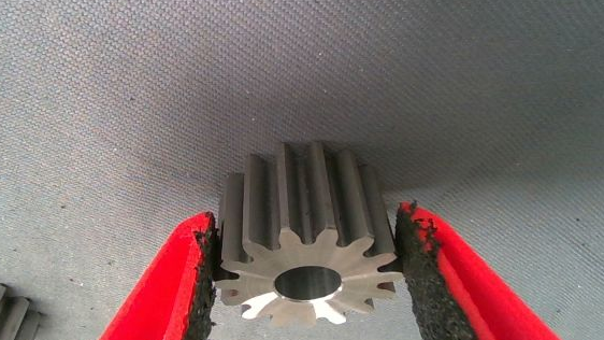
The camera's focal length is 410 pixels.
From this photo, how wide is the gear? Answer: 36 mm
